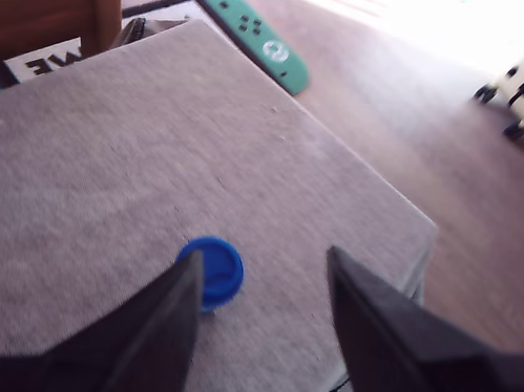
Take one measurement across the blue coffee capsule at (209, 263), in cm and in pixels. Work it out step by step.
Real size ≈ 3.8 cm
Endpoints: (197, 238), (229, 301)
Size in pixels = sqrt((229 - 197)^2 + (301 - 238)^2) = 71 px
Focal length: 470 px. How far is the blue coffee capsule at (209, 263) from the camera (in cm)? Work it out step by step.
Depth = focal length * real size / size in pixels = 470 * 3.8 / 71 = 25.2 cm
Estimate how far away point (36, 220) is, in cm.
28.0
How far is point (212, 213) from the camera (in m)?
0.324
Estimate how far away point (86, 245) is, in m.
0.281
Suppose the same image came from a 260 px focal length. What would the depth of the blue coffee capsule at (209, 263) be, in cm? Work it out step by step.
Depth = focal length * real size / size in pixels = 260 * 3.8 / 71 = 13.9 cm
